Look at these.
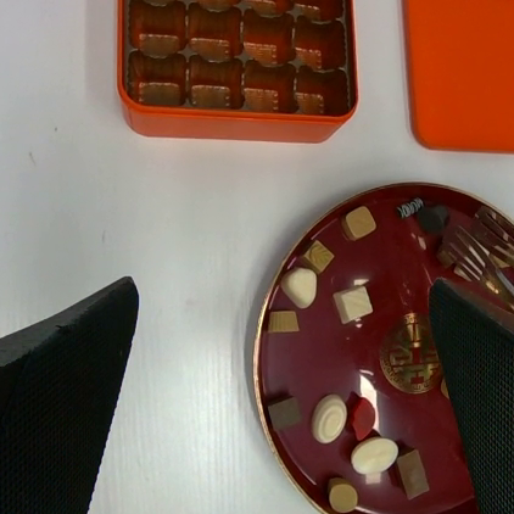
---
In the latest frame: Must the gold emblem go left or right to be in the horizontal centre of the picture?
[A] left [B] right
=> A
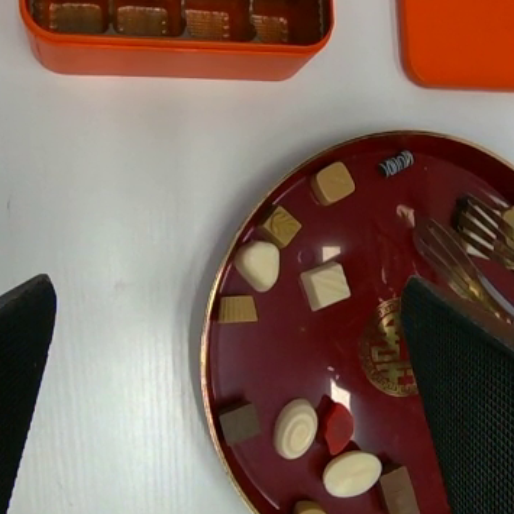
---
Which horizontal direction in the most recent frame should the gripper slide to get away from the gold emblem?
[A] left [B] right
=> A
